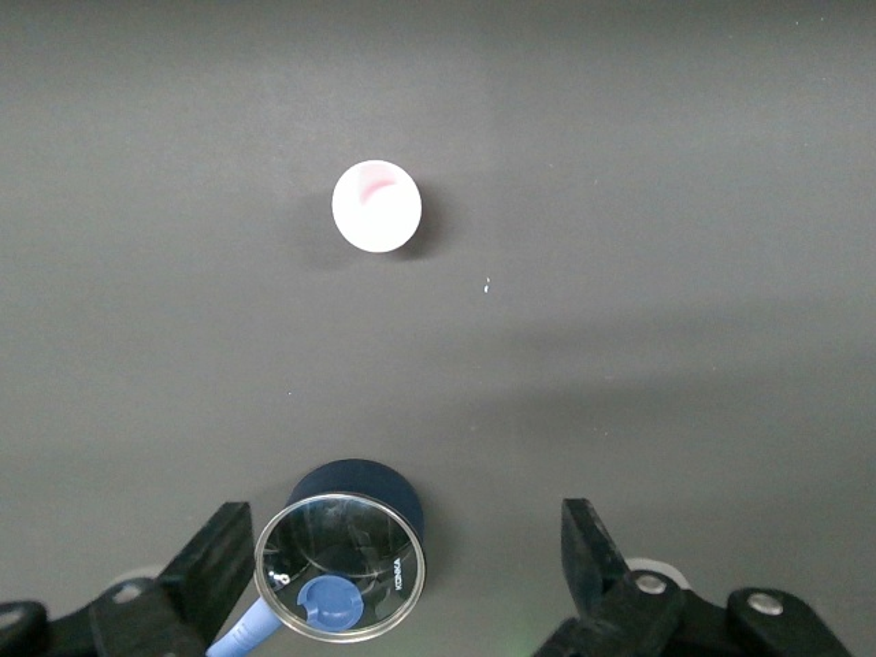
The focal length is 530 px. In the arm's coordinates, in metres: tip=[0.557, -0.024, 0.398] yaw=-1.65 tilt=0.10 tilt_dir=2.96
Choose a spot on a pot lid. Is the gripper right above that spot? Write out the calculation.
Pot lid: pixel (407, 555)
Spot straight below the gripper: (436, 320)
Offset right in the image ≈ -0.033 m
Offset up in the image ≈ -0.231 m
Image right, in the arm's axes = (cos(yaw), sin(yaw)) = (cos(-1.65), sin(-1.65)) = (-0.079, -0.997)
Image up, in the arm's axes = (-sin(yaw), cos(yaw)) = (0.997, -0.079)
Move = offset right · image right + offset up · image up = -0.033 · (-0.079, -0.997) + (-0.231) · (0.997, -0.079) = (-0.228, 0.051) m
Goal = tip + move = (0.557, -0.024) + (-0.228, 0.051) = (0.329, 0.027) m
Distance to move = √((-0.228)² + 0.051²) = 0.234 m
Lined up (within 0.02 m)? 0.234 ≥ 0.02, so no
